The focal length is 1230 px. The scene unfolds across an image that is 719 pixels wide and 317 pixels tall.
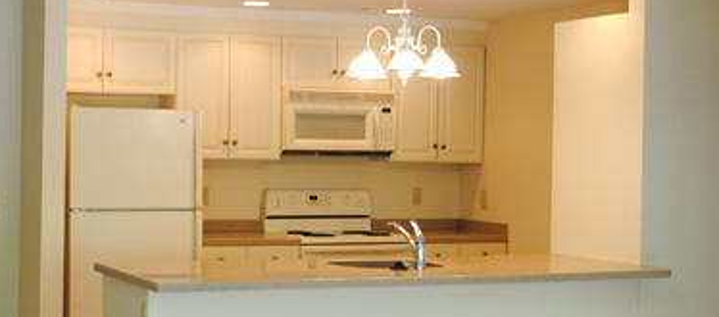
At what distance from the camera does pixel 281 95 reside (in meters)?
6.92

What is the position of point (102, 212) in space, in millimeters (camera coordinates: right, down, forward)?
(-1227, 257, 5810)

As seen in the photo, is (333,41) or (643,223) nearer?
(643,223)

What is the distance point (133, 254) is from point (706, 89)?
2.73 metres

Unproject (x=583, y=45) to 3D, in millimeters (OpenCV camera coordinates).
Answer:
(997, -507, 5586)

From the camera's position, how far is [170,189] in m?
5.96

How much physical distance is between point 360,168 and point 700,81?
2.61 meters

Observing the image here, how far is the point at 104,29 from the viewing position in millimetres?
6441

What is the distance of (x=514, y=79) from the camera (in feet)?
23.5

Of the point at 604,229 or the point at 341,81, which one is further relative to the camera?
the point at 341,81

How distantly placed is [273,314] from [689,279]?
6.41 feet

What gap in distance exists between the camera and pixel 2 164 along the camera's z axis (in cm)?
586

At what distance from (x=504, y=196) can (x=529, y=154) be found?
14.7 inches

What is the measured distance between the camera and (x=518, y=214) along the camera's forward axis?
7138 millimetres

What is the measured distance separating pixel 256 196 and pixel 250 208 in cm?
8

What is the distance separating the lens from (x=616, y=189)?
5415 mm

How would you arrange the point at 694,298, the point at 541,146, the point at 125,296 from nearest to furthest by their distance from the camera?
the point at 125,296
the point at 694,298
the point at 541,146

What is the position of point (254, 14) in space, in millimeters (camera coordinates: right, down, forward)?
(-582, -802, 6819)

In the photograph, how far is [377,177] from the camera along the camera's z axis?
7.57 m

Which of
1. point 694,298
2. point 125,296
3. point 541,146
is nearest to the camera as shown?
point 125,296

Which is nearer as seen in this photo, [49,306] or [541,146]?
[49,306]

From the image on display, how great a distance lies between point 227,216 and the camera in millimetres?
7136

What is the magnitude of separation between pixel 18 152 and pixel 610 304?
2.86 meters
